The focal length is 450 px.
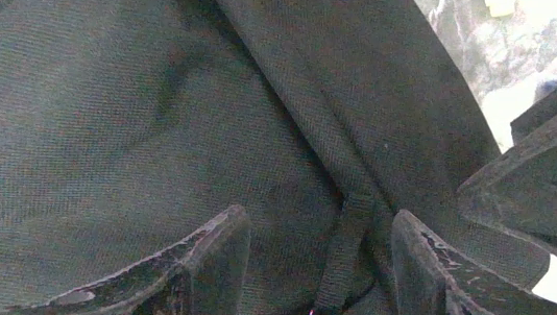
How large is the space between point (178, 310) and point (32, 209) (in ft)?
0.30

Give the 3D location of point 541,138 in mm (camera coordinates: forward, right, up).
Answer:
(103, 64, 5)

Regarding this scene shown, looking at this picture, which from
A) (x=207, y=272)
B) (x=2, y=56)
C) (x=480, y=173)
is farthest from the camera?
(x=2, y=56)

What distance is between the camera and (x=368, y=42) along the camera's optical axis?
15.8 cm

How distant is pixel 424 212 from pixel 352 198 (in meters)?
0.03

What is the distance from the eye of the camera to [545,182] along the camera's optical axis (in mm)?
107

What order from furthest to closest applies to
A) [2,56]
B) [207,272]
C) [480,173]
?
[2,56] > [480,173] > [207,272]

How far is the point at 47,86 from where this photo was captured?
146 mm

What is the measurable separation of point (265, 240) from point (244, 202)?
0.047ft

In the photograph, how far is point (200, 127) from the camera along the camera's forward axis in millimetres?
149

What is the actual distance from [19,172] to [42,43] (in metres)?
0.04

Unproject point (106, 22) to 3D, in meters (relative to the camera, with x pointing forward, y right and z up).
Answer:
(0.140, -0.050, 0.040)

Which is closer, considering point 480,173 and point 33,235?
point 480,173

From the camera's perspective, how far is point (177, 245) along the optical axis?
0.362 feet

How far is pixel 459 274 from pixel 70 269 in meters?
0.13

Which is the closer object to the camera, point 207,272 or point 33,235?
point 207,272

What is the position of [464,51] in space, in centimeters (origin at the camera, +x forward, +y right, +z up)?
(19.6, 8.5, 4.8)

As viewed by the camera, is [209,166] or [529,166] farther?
[209,166]

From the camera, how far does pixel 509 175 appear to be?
11.5cm

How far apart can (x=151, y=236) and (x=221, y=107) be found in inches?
1.93

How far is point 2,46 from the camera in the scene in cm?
15.1

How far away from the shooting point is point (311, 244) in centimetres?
15.4

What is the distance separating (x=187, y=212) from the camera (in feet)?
0.51
